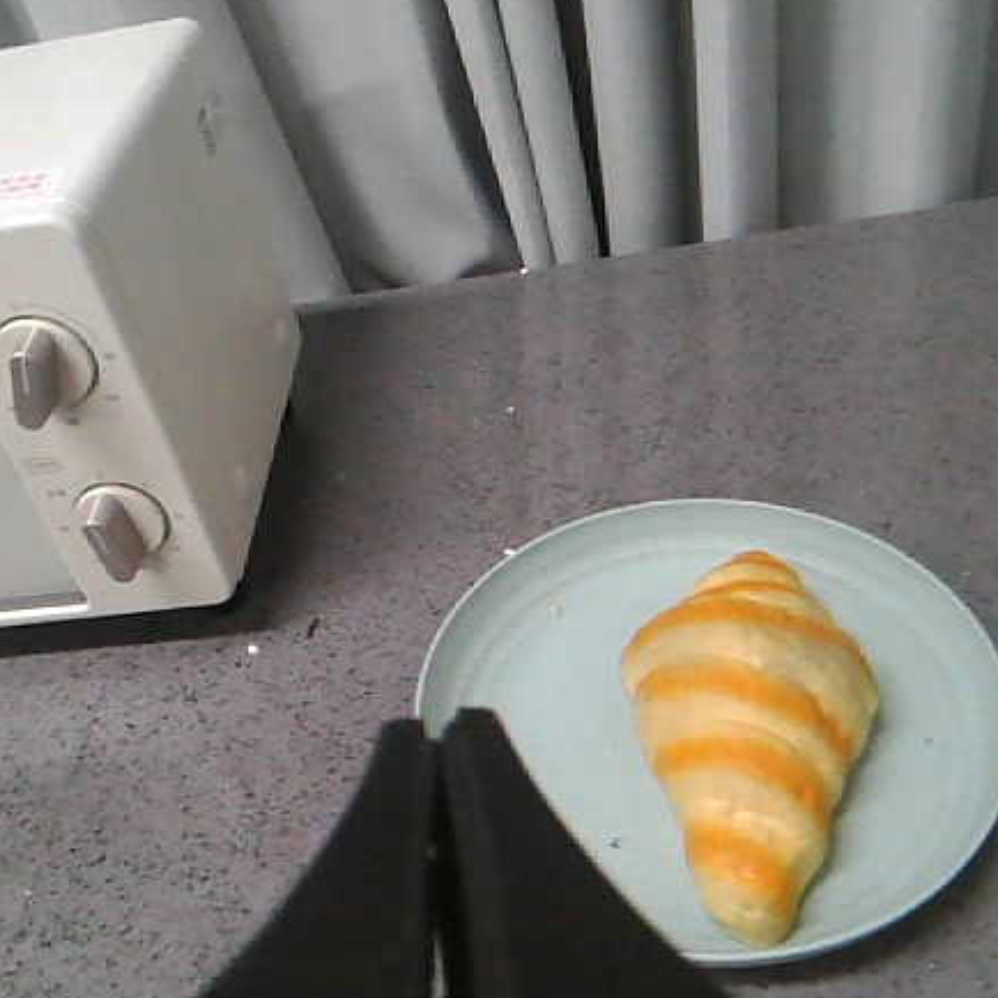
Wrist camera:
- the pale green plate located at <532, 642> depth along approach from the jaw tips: 0.302 meters
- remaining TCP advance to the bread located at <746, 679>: 0.221 meters
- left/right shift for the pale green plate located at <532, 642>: Right: 0.038 meters
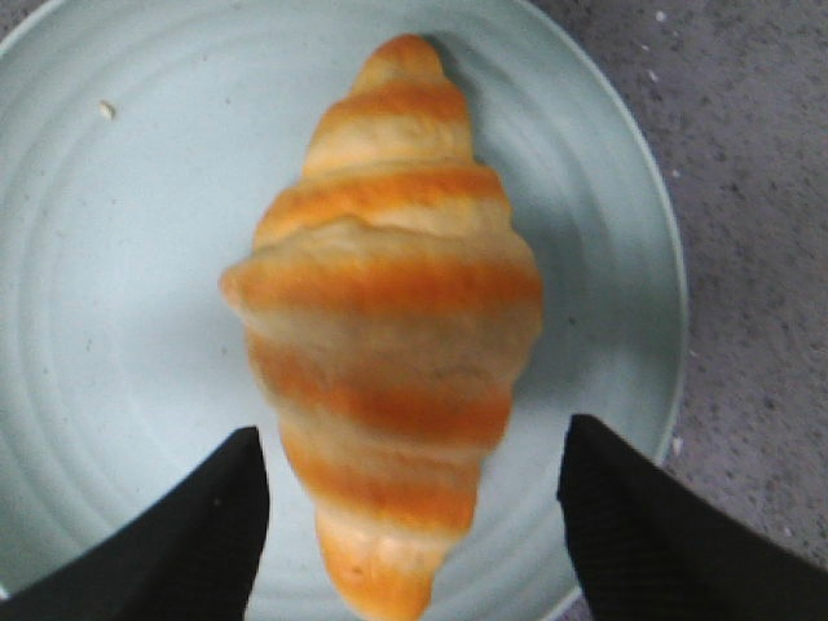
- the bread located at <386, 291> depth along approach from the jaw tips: 0.034 meters
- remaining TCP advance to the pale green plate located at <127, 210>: 0.075 meters
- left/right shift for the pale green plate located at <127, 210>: Left: 0.080 meters
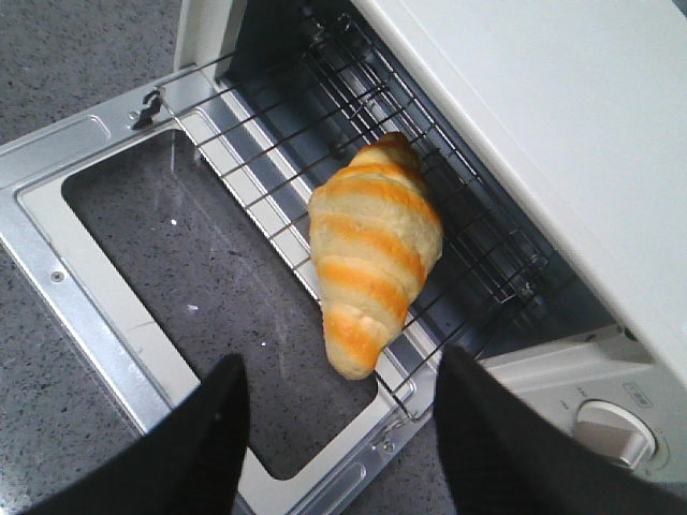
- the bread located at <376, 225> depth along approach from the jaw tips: 0.171 meters
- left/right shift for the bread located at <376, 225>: Right: 0.017 meters
